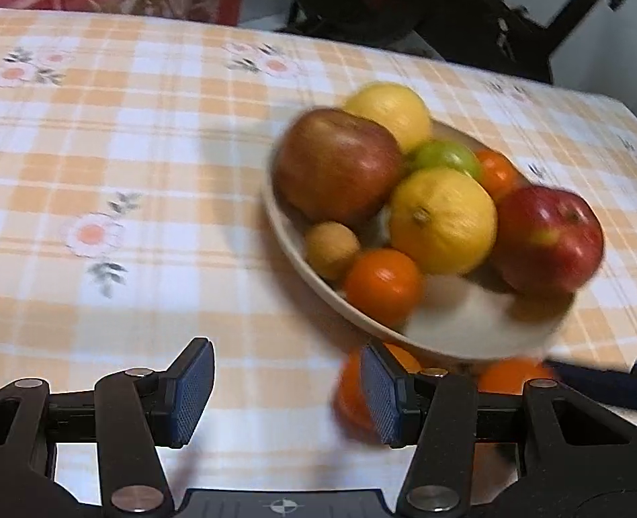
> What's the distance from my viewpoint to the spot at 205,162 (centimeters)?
It's about 29.5 centimeters away.
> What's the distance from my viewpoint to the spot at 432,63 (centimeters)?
It's about 48.9 centimeters away.
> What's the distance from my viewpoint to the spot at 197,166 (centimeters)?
It's about 29.0 centimeters away.
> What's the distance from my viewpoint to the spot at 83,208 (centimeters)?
It's about 24.6 centimeters away.
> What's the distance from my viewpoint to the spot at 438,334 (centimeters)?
It's about 25.1 centimeters away.
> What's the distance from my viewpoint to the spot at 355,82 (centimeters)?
It's about 41.0 centimeters away.
